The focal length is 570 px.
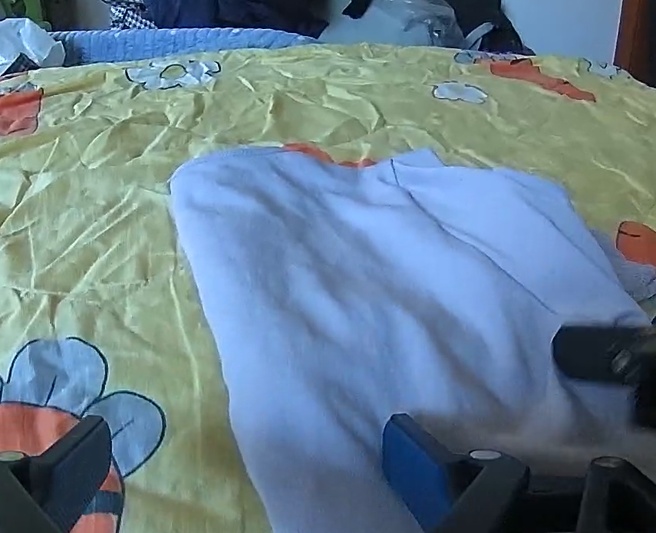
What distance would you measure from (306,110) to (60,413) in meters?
0.346

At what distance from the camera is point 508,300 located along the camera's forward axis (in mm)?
208

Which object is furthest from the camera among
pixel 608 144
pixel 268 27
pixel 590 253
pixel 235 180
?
pixel 268 27

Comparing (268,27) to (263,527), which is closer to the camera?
(263,527)

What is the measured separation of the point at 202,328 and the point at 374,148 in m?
0.217

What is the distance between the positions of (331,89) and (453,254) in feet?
1.109

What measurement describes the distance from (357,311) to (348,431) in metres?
0.051

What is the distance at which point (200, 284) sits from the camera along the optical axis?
0.217m

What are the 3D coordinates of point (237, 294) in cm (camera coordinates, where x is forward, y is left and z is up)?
(20.6, 3.3, -1.0)

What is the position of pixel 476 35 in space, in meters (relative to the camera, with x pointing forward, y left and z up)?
(1.643, -0.474, 0.710)

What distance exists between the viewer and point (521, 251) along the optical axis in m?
0.230

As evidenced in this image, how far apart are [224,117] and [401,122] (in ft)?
0.469

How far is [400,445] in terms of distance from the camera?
0.418ft

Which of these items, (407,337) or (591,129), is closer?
(407,337)

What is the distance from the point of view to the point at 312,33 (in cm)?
150.6

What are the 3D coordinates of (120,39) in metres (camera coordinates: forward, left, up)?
(0.711, 0.276, 0.317)

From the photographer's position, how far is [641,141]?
48.2 cm

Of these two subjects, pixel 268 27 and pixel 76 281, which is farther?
pixel 268 27

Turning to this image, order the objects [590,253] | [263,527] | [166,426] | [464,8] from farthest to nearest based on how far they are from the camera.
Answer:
[464,8] > [590,253] > [166,426] > [263,527]

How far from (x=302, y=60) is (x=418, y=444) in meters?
0.558

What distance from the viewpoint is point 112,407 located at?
7.33 inches

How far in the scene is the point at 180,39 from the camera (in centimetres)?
69.9

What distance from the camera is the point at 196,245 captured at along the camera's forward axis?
0.234m
